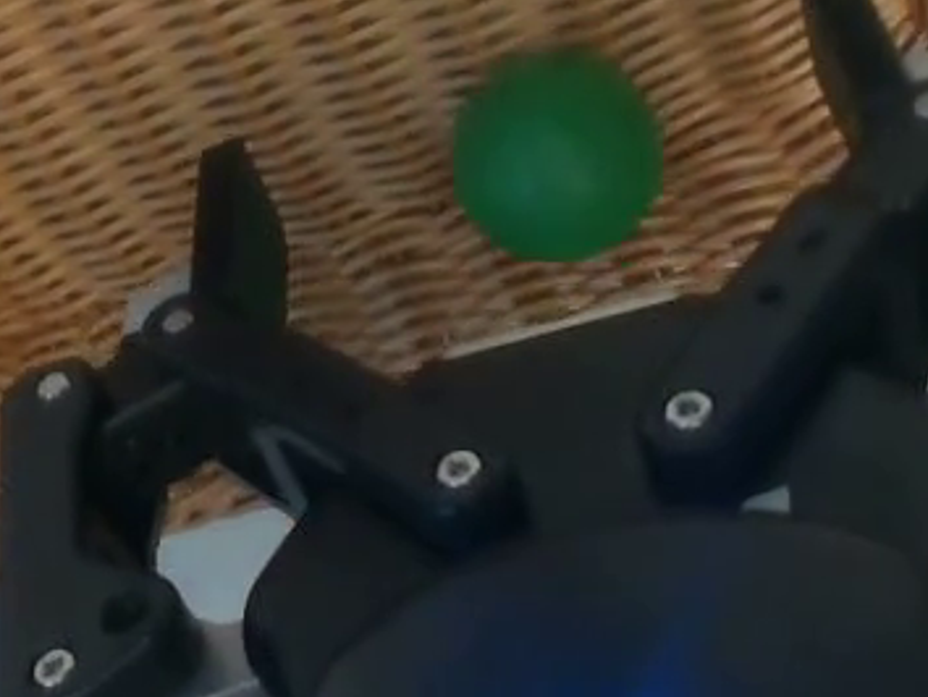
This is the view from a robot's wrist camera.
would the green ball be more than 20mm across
Yes.
